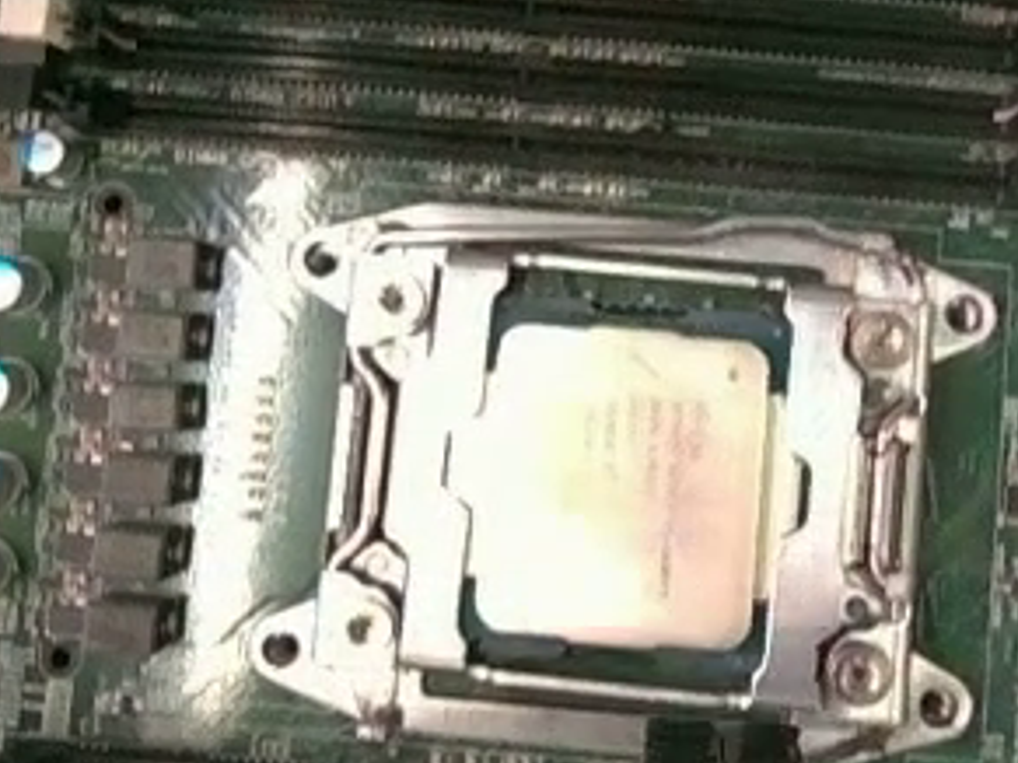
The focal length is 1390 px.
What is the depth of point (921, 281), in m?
0.20
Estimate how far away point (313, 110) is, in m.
0.20
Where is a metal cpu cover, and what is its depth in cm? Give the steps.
Position in the image: (634, 435)
Opposite edges: (334, 464), (917, 500)
Span in pixels = sqrt((917 - 334)**2 + (500 - 464)**2) = 584 px
True span ~ 8.2 cm
Distance from the camera = focal length * true span / span in pixels = 1390 * 8.2 / 584 = 19.5 cm
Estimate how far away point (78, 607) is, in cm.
19.8
